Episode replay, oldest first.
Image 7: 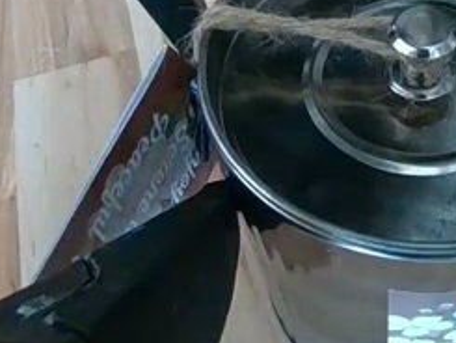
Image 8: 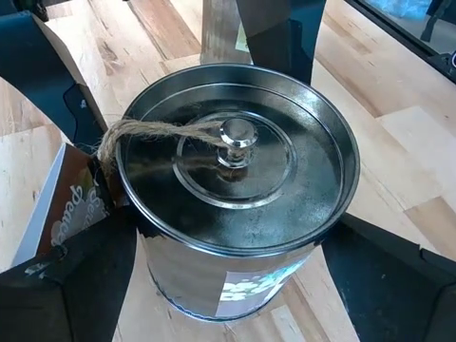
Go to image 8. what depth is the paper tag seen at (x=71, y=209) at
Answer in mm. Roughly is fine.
85
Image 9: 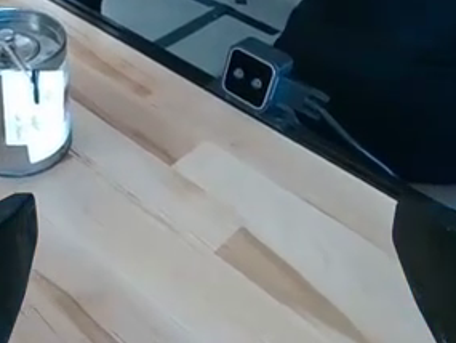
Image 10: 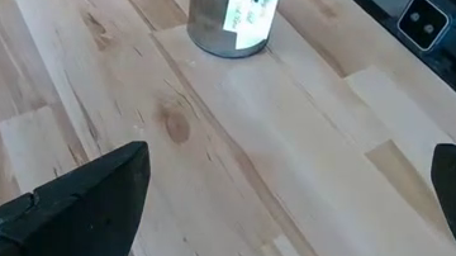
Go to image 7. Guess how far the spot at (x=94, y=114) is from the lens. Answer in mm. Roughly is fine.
232
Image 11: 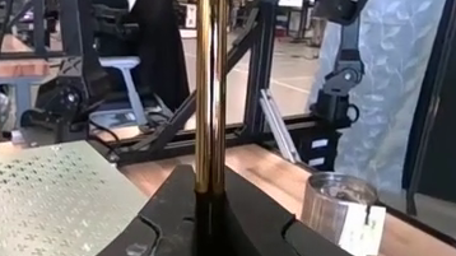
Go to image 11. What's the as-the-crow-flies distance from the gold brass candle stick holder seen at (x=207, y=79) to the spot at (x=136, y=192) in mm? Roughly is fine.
221
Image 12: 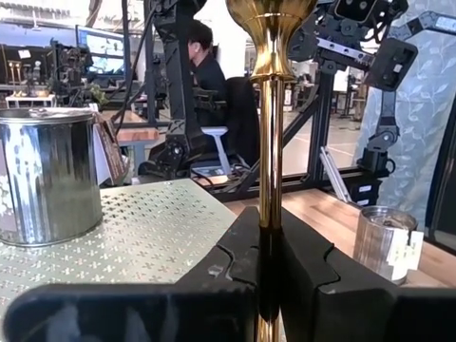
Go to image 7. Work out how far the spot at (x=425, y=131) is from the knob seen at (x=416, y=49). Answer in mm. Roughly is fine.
13
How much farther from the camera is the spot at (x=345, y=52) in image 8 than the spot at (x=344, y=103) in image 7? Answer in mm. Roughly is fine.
216
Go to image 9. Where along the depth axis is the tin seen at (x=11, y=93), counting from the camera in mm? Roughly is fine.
301
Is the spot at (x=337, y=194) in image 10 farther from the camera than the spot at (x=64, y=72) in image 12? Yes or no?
No.
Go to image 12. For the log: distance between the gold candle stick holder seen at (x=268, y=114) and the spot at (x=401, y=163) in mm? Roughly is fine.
2770
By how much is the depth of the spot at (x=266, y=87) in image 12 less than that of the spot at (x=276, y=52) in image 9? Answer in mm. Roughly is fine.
334
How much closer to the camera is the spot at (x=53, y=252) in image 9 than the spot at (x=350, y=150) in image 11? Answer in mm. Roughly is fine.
2568
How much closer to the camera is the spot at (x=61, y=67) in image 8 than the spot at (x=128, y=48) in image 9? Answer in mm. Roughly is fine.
393
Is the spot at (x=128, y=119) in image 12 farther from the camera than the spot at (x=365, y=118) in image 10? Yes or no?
Yes.
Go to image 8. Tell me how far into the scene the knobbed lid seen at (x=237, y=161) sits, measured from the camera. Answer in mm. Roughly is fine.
96
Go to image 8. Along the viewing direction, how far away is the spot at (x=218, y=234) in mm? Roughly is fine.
83
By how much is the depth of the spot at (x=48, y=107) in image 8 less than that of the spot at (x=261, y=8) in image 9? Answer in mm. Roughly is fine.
2429
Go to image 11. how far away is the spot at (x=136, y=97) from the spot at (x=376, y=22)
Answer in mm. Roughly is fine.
1512
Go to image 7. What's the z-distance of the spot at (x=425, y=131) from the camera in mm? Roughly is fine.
92
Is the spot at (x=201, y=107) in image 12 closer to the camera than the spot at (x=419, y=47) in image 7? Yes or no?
No.
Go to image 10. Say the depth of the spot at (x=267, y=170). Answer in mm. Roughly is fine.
304
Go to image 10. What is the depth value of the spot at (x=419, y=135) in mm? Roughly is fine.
339
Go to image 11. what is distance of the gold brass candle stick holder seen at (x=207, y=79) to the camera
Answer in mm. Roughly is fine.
93
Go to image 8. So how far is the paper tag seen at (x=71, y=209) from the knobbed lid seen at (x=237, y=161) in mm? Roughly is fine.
51
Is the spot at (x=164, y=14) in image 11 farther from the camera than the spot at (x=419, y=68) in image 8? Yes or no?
Yes.
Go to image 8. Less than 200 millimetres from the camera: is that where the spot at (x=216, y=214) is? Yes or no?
Yes.
